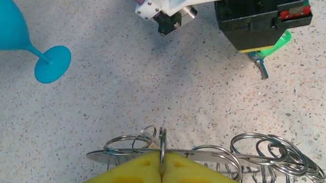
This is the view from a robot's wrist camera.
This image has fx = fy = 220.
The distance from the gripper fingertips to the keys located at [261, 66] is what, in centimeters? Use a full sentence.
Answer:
Measured from the fingertips, the keys located at [261, 66] is 21.0 cm away.
